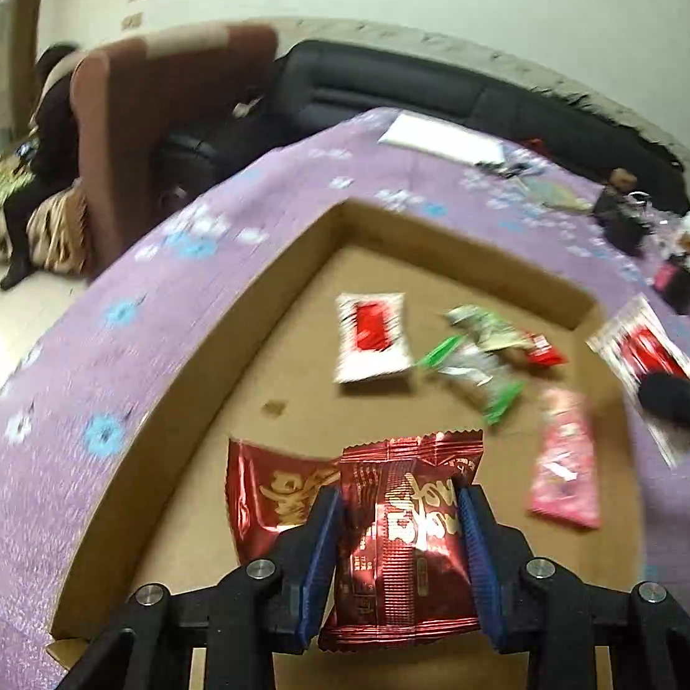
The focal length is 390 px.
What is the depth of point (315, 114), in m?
1.127
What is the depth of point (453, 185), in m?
0.396
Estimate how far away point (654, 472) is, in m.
0.213
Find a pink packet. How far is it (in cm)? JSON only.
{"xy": [565, 481], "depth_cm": 17.3}
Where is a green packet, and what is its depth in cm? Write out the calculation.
Pixel: (478, 374)
Endpoints: (439, 345), (510, 406)
Size in the image = sqrt((510 - 439)^2 + (406 - 345)^2) = 94 px
True size: about 5.0 cm
Depth = focal length * true size / size in the image = 390 * 5.0 / 94 = 20.7 cm
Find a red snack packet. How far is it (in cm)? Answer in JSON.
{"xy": [402, 585], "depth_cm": 9.5}
